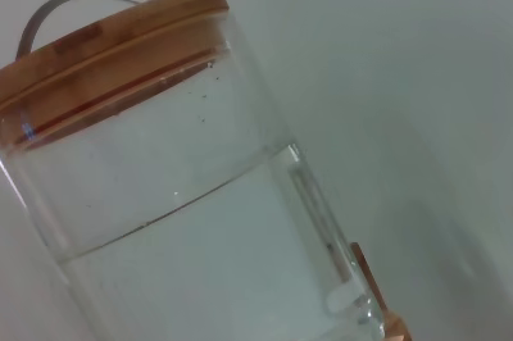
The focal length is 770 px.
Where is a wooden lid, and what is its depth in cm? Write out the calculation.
Location: (78, 81)
Opposite edges: (78, 29), (117, 112)
Size in pixels = √((117 − 78)² + (112 − 29)²) = 92 px
Physical size ≈ 4.2 cm
Depth = focal length × physical size ÷ size in pixels = 770 × 4.2 ÷ 92 = 35.2 cm
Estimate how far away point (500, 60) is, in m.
0.44
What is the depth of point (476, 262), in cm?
52.4
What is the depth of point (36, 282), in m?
1.09
